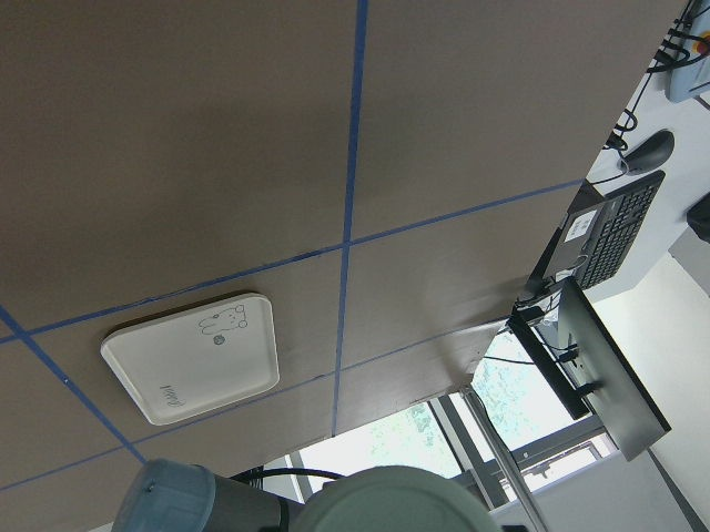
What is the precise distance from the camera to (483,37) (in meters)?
0.509

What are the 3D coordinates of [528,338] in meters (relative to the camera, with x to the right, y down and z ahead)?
(0.418, 0.170, 1.239)

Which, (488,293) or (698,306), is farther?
(698,306)

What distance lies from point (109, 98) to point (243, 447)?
0.911 m

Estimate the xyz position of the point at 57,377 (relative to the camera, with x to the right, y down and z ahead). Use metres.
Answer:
(-0.396, 0.145, 0.683)

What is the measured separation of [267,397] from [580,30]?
78.0 cm

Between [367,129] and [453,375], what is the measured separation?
905 millimetres

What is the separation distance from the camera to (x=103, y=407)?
78.6 cm

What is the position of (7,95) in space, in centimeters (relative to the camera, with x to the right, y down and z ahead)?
(-26.1, -12.9, 38.4)

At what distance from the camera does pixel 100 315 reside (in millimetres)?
618

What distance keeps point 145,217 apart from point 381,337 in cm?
54.5

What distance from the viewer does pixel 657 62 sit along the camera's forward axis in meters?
0.738

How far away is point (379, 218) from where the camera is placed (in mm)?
679

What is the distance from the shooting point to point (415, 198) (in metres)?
0.674

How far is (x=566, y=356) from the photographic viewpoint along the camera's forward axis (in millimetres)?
1227

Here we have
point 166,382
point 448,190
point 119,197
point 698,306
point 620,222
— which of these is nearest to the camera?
point 119,197

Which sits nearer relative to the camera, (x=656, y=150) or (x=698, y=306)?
(x=656, y=150)

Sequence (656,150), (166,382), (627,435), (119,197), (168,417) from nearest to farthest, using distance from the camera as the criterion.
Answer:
(119,197)
(166,382)
(168,417)
(656,150)
(627,435)

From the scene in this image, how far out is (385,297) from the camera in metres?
0.855

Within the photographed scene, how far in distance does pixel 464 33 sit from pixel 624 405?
2.708 feet

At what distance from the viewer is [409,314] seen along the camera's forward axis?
93.9cm

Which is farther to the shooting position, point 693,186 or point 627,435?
point 693,186

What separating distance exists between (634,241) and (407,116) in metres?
1.015
